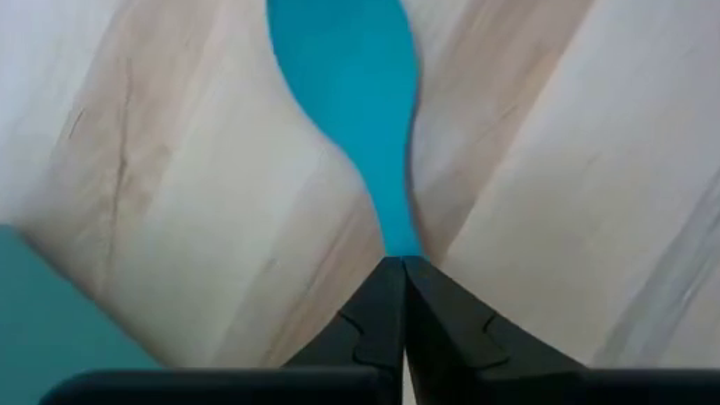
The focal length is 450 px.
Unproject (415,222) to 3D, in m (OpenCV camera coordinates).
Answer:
(0.015, 0.005, 0.120)

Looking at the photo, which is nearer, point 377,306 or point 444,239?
point 377,306

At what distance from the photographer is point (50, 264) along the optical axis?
0.503 feet

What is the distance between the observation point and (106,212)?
14.7 cm

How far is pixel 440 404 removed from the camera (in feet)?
0.242

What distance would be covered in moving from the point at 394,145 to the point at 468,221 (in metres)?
0.027

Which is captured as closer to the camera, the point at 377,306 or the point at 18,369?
the point at 377,306

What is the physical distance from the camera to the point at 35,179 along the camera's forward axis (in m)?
0.155

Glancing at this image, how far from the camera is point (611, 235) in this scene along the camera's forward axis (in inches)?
4.23

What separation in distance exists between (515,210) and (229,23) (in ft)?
0.322

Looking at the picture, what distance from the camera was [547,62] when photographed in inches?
4.37

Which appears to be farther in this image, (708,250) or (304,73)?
(304,73)

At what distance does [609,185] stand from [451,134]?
40 mm

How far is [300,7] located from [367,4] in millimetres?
19

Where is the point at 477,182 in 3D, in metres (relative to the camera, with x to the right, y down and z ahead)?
(0.030, -0.005, 0.116)

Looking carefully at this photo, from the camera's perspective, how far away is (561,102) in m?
0.110

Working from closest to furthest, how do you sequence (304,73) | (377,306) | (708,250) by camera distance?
(377,306)
(708,250)
(304,73)

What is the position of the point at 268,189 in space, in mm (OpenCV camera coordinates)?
(-26, -4, 132)

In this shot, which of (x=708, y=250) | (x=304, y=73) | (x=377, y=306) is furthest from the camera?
(x=304, y=73)

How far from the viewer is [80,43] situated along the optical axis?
5.88 inches

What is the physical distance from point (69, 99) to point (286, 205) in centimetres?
8.7

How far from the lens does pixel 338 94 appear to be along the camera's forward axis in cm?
12.3
